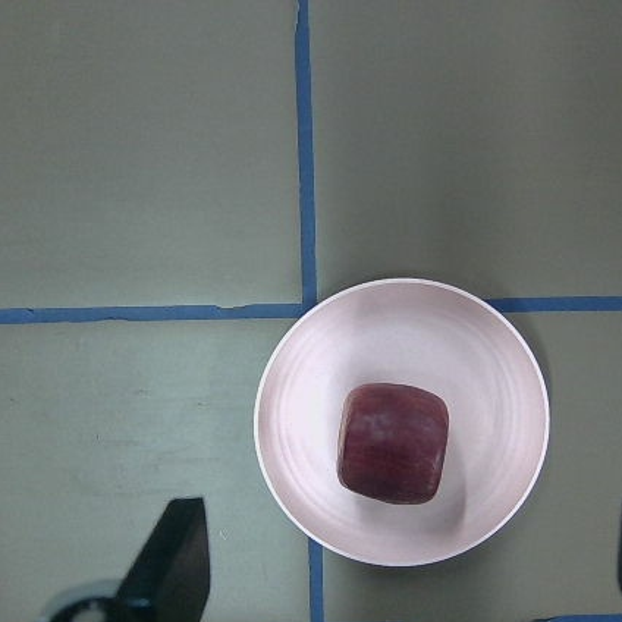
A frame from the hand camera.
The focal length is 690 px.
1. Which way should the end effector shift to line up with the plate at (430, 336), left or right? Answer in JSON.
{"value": "right"}
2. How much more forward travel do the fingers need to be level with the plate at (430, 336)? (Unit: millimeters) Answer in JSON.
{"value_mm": 309}
